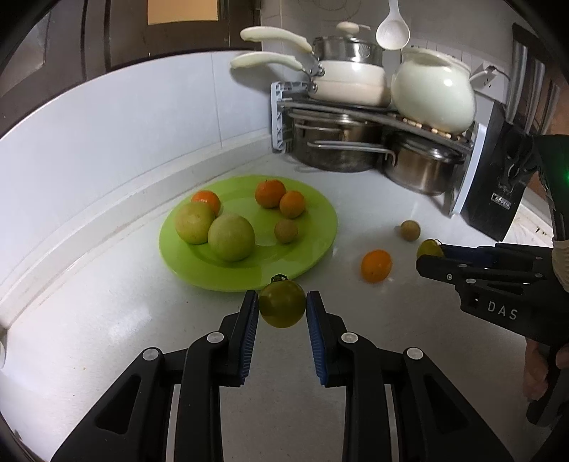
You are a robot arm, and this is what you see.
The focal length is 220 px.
depth from camera for the pot rack
Measure in centimeters. Just the number.
Answer:
29.0
To grasp the green tomato, what opening width is needed (centimeters)? Just the number.
Answer:
2.8
Could you work out the distance between the pot rack at x=373, y=117 and the green plate at x=316, y=248 (centimeters)? Just the number.
Answer:
24.5
Please identify which of the green tomato and the white kettle is nearest the camera.
Answer:
green tomato
Report the depth value at the green plate. Measure in centimeters. Just the number.
Answer:
22.6
